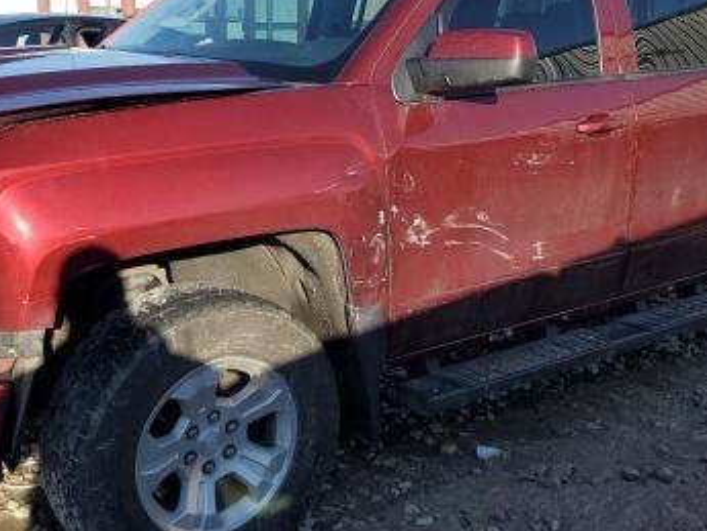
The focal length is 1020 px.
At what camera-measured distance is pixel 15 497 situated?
3.75m

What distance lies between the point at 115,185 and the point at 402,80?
3.61 ft

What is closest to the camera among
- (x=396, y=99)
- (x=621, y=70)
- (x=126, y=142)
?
(x=126, y=142)

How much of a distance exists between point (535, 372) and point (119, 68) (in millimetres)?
1818

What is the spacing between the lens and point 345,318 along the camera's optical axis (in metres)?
3.33

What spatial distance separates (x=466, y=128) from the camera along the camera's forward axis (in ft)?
11.4

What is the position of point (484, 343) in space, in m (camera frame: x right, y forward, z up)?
(0.50, 3.88, -0.29)

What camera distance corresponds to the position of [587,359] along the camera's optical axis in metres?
3.97

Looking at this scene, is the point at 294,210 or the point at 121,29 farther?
the point at 121,29

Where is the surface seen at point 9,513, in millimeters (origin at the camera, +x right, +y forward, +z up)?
(-1223, 3640, -879)

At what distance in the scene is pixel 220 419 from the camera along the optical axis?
3.07 m

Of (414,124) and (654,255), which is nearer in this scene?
(414,124)

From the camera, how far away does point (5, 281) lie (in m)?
2.63

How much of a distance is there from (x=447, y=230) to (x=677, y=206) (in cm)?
133

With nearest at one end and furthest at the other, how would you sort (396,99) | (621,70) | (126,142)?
(126,142) → (396,99) → (621,70)

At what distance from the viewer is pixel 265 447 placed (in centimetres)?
323

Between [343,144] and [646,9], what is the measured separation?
5.89ft

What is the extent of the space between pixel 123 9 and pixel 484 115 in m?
12.6

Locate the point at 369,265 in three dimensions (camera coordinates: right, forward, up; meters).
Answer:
(0.05, 3.31, 0.00)

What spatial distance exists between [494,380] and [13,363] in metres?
1.67

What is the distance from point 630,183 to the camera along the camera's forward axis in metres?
4.07

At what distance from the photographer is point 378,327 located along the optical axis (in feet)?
11.1
